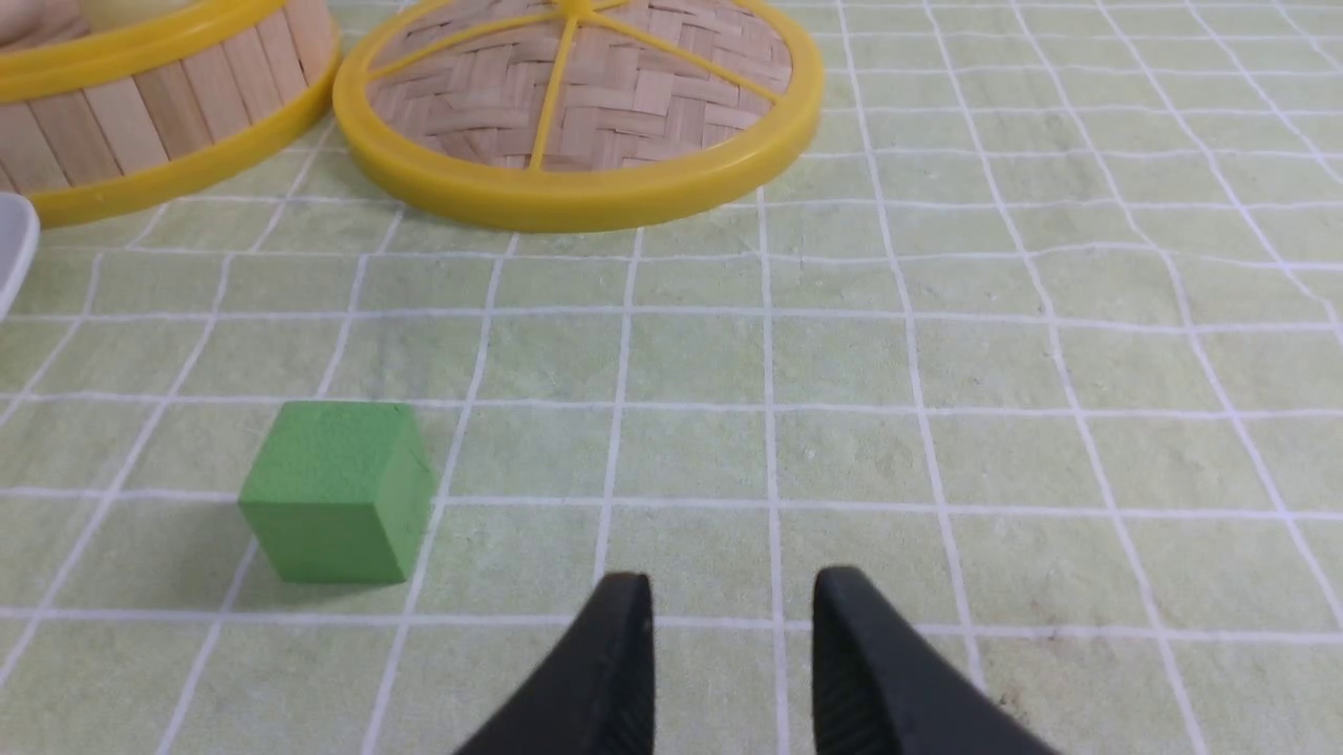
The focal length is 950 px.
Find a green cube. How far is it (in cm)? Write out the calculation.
Pixel: (338, 489)
Edge pixels: (241, 491), (431, 493)
Apparent size = sqrt((431 - 241)^2 + (493 - 491)^2) = 190 px
Real size ≈ 5.0 cm
Depth = focal length * real size / apparent size = 950 * 5.0 / 190 = 25.0 cm
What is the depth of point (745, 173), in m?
0.385
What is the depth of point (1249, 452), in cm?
28.6
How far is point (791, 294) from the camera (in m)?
0.343
